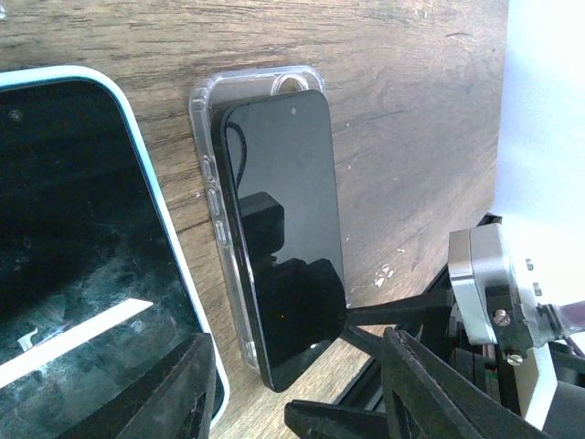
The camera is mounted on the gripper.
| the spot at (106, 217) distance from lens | 11 cm |
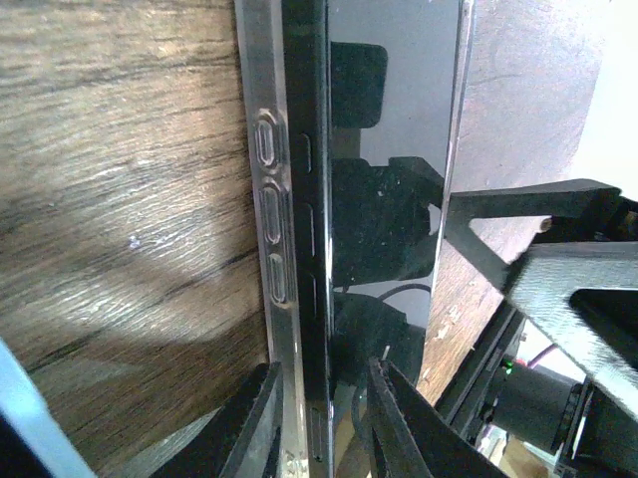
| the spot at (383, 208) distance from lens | 9 cm |
